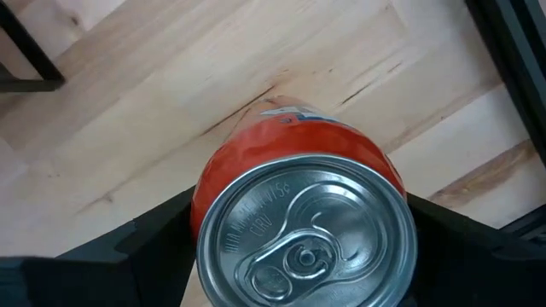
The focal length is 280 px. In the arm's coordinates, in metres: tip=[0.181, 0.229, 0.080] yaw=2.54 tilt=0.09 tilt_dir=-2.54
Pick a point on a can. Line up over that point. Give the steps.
Can: pixel (304, 226)
Going straight down, the gripper lands at: (298, 201)
Gap right in the picture ≈ -0.003 m
Gap up in the picture ≈ 0.010 m (measured parallel to the ground, though from here the point appears below the landing spot)
Picture right, in the arm's axes = (cos(yaw), sin(yaw)) = (cos(2.54), sin(2.54)) = (-0.824, 0.566)
Picture up, in the arm's axes = (-sin(yaw), cos(yaw)) = (-0.566, -0.824)
Move = gap right × picture right + gap up × picture up = -0.003 × (-0.824, 0.566) + 0.010 × (-0.566, -0.824) = (-0.003, -0.010) m
Target = tip + move = (0.181, 0.229) + (-0.003, -0.010) = (0.178, 0.219) m
Distance to move = √((-0.003)² + (-0.010)²) = 0.010 m
Lined up before moving (within 0.02 m)? 0.010 < 0.02, so yes
